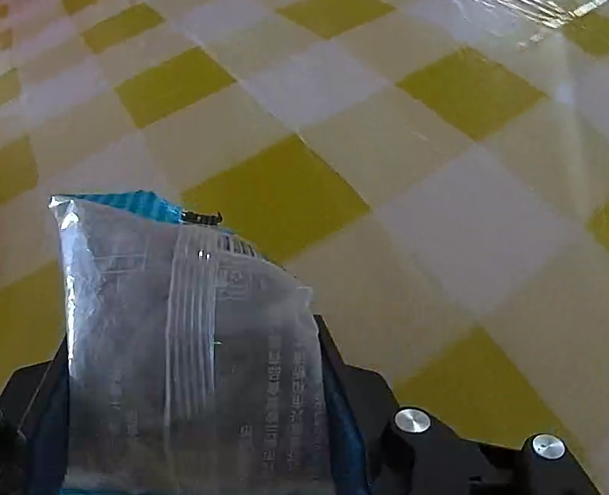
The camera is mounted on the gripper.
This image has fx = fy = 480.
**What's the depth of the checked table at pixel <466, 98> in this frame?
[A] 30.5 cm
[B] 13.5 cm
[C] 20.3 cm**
[C]

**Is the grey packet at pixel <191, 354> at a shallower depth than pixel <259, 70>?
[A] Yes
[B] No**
[A]

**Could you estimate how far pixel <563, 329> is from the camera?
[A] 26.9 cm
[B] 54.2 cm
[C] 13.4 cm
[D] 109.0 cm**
[C]

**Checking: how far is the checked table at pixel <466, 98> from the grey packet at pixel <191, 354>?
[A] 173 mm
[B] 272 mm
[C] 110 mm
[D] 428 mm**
[A]

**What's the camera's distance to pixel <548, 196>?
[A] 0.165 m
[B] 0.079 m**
[A]

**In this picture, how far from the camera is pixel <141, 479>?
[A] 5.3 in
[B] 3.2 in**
[B]

